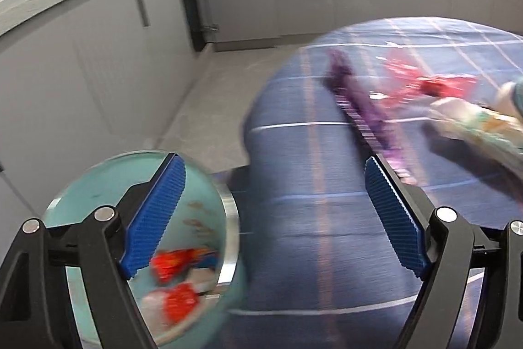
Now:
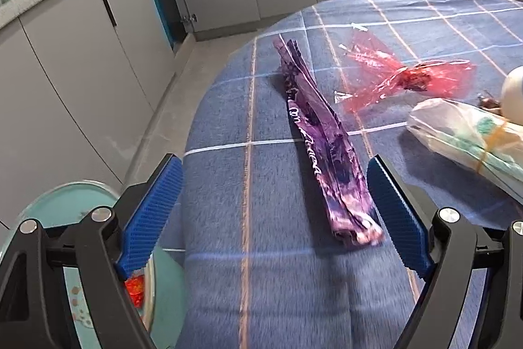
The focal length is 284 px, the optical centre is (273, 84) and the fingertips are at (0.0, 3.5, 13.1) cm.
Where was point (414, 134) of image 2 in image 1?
[432, 124]
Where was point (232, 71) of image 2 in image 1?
[289, 71]
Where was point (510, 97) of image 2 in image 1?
[501, 101]
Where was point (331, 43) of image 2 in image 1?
[365, 58]
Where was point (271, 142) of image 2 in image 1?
[328, 123]
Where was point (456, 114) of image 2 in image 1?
[463, 108]
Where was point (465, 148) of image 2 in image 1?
[469, 129]
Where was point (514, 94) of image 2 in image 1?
[504, 99]
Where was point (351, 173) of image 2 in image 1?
[390, 145]
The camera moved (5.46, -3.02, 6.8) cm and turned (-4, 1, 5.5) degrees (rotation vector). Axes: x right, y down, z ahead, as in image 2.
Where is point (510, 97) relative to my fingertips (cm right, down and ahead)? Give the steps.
In image 1: (501, 101)
Lens distortion: too large to triangulate
Depth ≈ 16.0 cm
Right of the camera ≈ 18.2 cm
Down from the camera ≈ 1.0 cm
Offset = (right, down, depth) − fingertips = (18.2, 1.0, 16.0) − (0.0, 3.5, 13.1) = (18.2, -2.5, 2.9) cm
If I closed now, would that point be between the fingertips? no
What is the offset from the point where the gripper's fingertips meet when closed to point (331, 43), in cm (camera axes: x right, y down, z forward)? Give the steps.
In image 1: (365, 58)
Lens distortion: too large to triangulate
Depth ≈ 33.0 cm
Right of the camera = (x − centre x) × depth / focal length = (331 − 273) × 33.0 / 284 = 6.7 cm
Down from the camera = (y − centre y) × depth / focal length = (43 − 84) × 33.0 / 284 = -4.8 cm
Offset = (right, down, depth) − fingertips = (6.7, -4.8, 33.0) − (0.0, 3.5, 13.1) = (6.7, -8.3, 19.9) cm
If I closed now, would that point be between the fingertips? no
